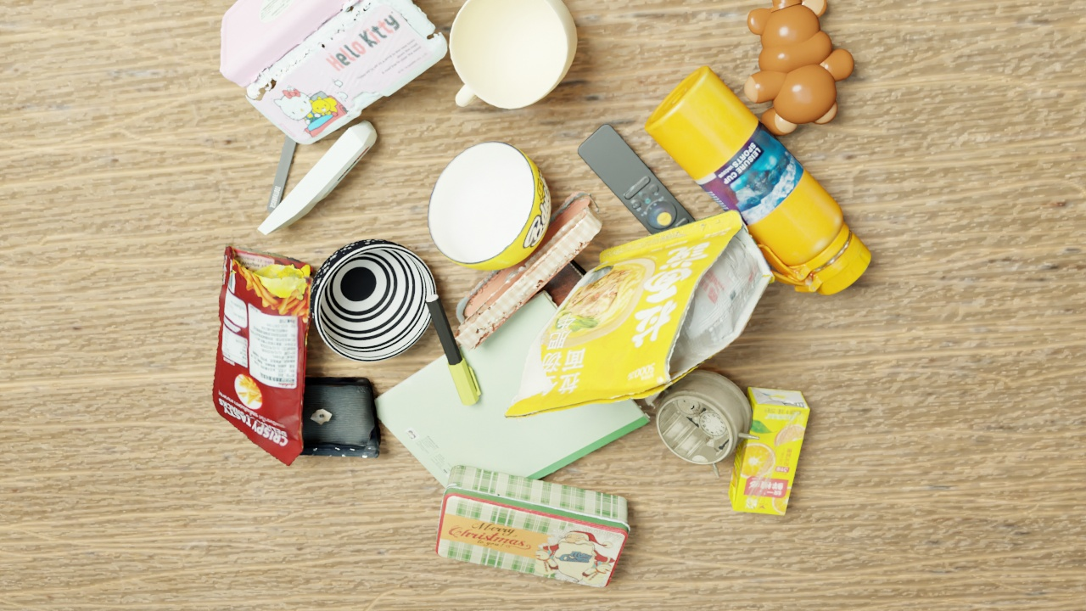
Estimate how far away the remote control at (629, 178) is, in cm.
74.1
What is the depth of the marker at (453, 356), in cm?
78.3
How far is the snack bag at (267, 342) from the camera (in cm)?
80.2
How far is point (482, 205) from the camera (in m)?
0.690
